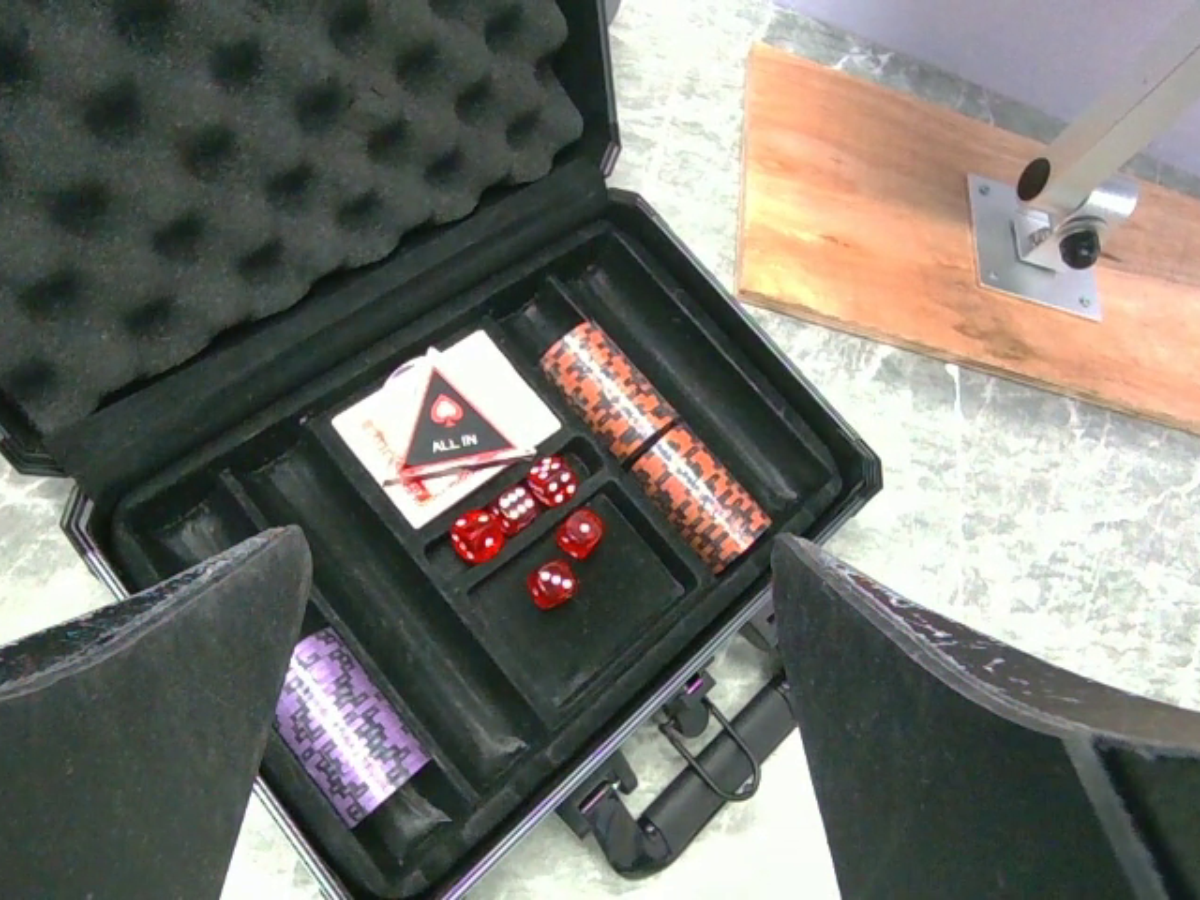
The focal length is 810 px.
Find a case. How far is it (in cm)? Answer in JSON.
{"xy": [177, 207], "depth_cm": 31.2}
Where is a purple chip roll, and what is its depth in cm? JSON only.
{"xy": [353, 745], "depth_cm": 30.6}
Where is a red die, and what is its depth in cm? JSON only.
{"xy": [475, 529], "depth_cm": 37.1}
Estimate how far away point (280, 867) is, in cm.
32.4
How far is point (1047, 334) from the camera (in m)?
0.54
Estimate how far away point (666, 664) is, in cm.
35.6
